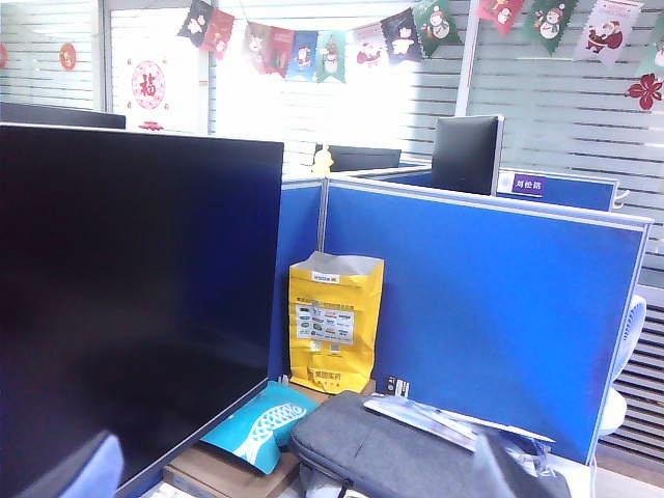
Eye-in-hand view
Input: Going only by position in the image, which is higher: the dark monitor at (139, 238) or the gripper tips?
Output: The dark monitor at (139, 238).
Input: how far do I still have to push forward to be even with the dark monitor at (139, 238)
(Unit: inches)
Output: 12.8 inches.
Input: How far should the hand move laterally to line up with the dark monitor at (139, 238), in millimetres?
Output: 182 millimetres left.
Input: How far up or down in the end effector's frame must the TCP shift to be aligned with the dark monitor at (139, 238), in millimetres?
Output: 125 millimetres down.
